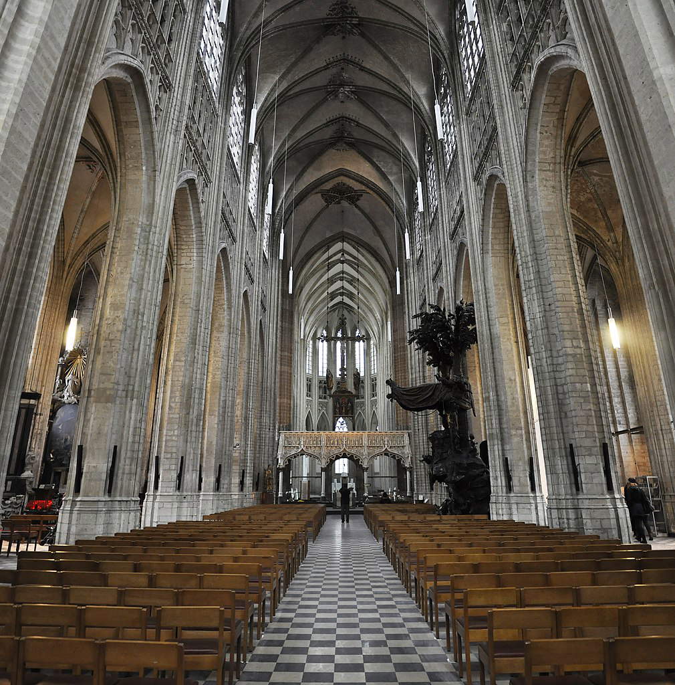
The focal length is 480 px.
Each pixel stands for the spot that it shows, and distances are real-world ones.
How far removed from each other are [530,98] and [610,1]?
12.5 feet

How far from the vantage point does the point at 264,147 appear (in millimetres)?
23547

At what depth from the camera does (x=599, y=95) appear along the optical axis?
21.2 feet

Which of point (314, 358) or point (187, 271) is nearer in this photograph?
point (187, 271)

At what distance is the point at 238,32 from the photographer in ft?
55.0

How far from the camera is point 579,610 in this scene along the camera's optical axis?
8.53 ft

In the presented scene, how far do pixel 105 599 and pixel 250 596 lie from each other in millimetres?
1363

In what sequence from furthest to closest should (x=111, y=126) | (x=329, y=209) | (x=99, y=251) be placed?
1. (x=329, y=209)
2. (x=99, y=251)
3. (x=111, y=126)

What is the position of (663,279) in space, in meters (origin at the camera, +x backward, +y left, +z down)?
(-5.46, -3.72, -0.71)

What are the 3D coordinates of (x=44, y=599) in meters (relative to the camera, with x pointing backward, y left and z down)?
(-3.12, 1.92, 1.68)

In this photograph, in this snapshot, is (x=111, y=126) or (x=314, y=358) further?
(x=314, y=358)

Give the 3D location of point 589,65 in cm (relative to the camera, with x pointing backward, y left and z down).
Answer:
(-664, -351, -384)

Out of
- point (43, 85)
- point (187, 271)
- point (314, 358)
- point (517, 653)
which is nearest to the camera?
point (517, 653)

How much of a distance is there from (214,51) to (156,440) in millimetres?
11975

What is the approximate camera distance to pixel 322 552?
1102 cm

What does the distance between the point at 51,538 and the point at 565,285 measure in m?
11.7

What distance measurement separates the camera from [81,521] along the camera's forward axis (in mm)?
8125

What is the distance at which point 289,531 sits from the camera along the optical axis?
7621mm

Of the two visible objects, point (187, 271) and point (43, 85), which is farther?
point (187, 271)

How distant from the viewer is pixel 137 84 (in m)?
9.52

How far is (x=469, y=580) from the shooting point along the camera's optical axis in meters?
3.61

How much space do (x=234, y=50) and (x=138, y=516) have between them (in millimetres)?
15338

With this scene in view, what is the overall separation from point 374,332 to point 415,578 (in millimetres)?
41221
